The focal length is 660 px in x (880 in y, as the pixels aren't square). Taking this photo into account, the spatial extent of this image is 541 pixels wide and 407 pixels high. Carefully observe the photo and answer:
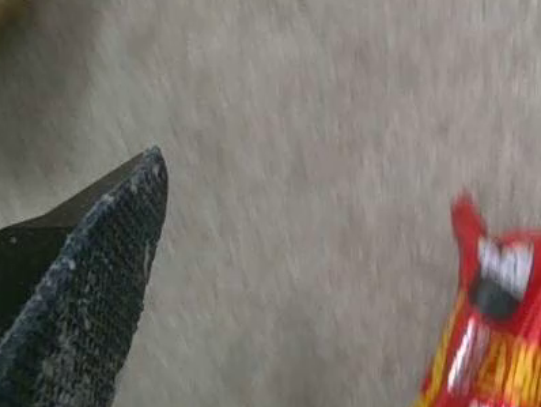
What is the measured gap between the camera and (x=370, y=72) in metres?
0.21

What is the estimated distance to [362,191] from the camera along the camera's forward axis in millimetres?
198

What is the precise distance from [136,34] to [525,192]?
0.13 metres

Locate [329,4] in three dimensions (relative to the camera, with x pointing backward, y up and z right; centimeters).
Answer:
(-22.1, 5.0, 2.0)

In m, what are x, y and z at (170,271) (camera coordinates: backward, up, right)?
(-0.202, -0.015, -0.028)

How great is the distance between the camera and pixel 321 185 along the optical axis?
0.660ft

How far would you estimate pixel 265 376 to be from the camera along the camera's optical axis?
7.35 inches

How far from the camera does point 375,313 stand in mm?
186

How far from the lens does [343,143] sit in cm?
20.4

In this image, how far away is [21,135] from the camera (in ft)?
0.74

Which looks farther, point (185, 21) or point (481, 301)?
point (185, 21)

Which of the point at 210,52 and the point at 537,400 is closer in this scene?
the point at 537,400

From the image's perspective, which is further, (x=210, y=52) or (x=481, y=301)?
(x=210, y=52)

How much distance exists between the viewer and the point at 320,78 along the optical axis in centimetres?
21.3

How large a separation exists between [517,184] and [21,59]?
6.51 inches

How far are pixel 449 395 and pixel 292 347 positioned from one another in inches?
1.84

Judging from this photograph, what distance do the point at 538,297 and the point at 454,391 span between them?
0.095 ft
